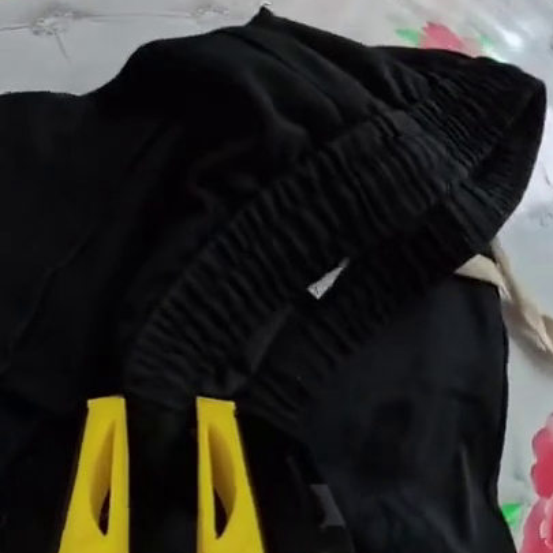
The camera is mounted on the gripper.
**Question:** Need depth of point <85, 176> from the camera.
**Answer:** 20.0 cm

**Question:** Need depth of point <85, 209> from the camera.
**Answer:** 19.5 cm

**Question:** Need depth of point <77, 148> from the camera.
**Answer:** 20.4 cm

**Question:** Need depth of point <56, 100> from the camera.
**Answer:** 21.2 cm

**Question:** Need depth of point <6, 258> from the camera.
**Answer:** 17.5 cm

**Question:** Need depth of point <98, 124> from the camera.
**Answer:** 20.9 cm

